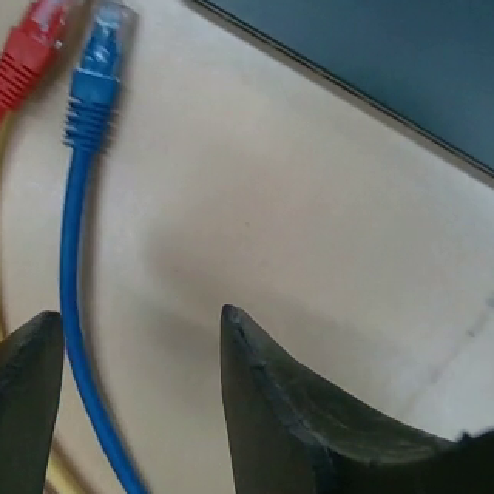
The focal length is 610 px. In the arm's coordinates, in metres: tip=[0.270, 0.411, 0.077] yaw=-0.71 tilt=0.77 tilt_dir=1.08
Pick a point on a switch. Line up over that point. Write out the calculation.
Switch: at (437, 8)
Where the gripper would land: (176, 287)
Gap right in the image ≈ 0.069 m
Gap up in the image ≈ 0.074 m
Image right, in the arm's axes = (cos(yaw), sin(yaw)) = (cos(-0.71), sin(-0.71)) = (0.758, -0.652)
Image up, in the arm's axes = (-sin(yaw), cos(yaw)) = (0.652, 0.758)
Move = gap right · image right + gap up · image up = 0.069 · (0.758, -0.652) + 0.074 · (0.652, 0.758) = (0.101, 0.011) m
Goal = tip + move = (0.270, 0.411) + (0.101, 0.011) = (0.371, 0.422) m
Distance to move = √(0.101² + 0.011²) = 0.102 m
Already lined up (within 0.02 m)? 0.102 ≥ 0.02, so no
